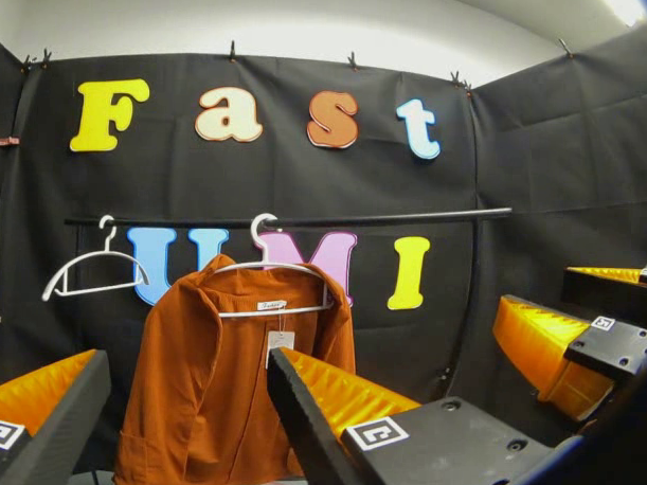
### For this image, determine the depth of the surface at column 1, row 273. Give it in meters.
0.746 meters from the camera.

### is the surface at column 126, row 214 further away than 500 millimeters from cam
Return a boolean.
true

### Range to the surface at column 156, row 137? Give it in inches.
The surface at column 156, row 137 sits about 39.6 inches away.

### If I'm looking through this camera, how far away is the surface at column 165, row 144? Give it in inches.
Its depth is about 40.1 inches.

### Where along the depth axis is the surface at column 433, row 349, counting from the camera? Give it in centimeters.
130.0 centimeters, roughly.

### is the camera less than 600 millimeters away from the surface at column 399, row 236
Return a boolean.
false

